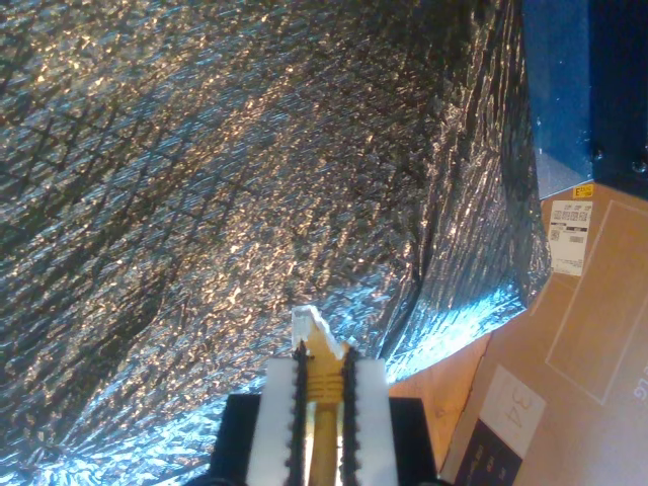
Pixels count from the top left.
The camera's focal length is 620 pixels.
From the lens, pixel (307,140) is about 0.266 m away.
From the lens, pixel (486,376) is about 2.126 m away.
The direct distance between pixel (307,140) and pixel (51,154) works out to 0.101 m.
The estimated depth of pixel (609,207) from the camera is 1.655 m.
In this image, the depth of pixel (330,177) is roughly 0.276 m.
